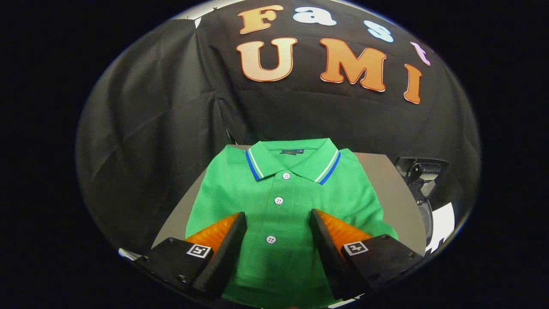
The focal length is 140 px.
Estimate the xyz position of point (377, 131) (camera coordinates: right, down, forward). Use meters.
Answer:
(0.633, -0.181, 0.700)

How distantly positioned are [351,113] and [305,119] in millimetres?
277

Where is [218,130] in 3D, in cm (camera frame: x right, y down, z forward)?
(-38.0, -19.0, 80.7)

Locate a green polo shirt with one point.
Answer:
(283, 201)

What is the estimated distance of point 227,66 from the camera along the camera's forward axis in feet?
1.977

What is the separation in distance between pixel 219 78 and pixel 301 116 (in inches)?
22.76

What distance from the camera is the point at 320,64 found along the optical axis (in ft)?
1.725

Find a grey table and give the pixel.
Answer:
(392,189)

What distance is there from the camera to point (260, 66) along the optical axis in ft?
1.923

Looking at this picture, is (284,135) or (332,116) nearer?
(332,116)

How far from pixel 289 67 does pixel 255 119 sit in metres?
0.427

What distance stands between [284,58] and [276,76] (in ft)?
0.432

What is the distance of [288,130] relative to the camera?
86.2cm

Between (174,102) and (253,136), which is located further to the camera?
(253,136)

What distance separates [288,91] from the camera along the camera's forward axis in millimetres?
677

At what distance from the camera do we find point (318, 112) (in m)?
0.731

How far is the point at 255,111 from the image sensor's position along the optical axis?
2.649ft

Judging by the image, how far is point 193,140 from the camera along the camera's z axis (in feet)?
2.214

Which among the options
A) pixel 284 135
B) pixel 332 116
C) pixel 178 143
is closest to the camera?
pixel 178 143
